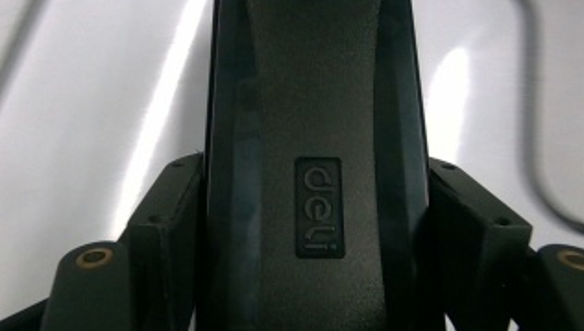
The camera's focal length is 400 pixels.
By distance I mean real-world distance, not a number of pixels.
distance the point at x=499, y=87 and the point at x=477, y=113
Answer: approximately 1.2 cm
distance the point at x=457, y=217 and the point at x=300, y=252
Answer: approximately 2.9 cm
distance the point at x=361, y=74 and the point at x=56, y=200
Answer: approximately 9.1 cm
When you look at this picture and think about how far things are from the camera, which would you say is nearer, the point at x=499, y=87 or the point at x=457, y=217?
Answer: the point at x=457, y=217
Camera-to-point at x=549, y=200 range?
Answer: approximately 12.0 cm
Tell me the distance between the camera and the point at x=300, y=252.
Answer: approximately 7.5 cm
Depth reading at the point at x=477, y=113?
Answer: approximately 12.6 cm
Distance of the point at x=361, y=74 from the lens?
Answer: approximately 8.8 cm
